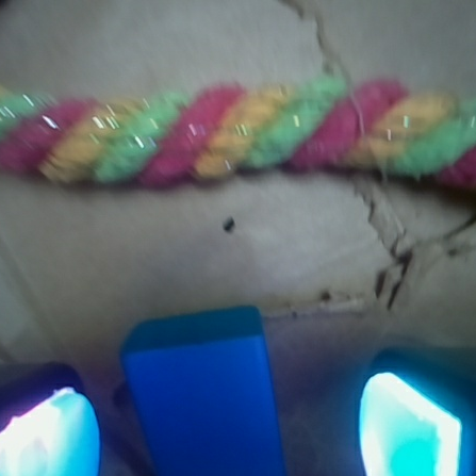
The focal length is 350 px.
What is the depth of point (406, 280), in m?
0.08
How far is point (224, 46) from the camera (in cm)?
7.8
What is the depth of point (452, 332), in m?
0.08
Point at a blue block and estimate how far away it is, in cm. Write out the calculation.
Pixel: (197, 367)
Opposite edges: (142, 427), (275, 406)
Apparent span = √((275 - 142)² + (427 - 406)²) = 135 px
Actual span ≈ 2.8 cm
Depth = focal length × actual span / apparent span = 350 × 2.8 / 135 = 7.3 cm
